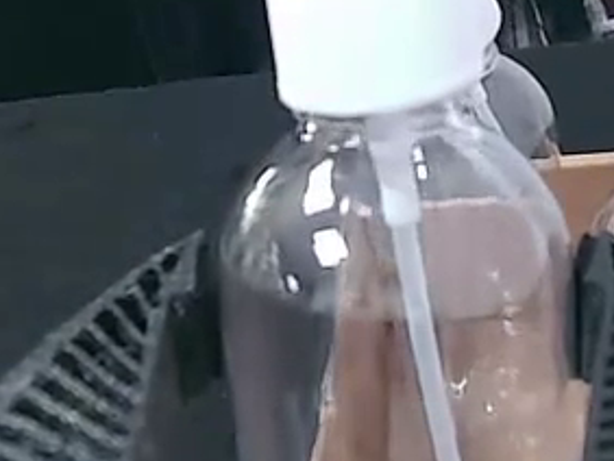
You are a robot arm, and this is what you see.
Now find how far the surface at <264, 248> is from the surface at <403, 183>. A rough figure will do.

2 centimetres

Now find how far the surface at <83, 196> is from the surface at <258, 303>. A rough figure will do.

21 centimetres

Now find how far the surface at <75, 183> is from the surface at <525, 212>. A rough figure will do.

24 centimetres

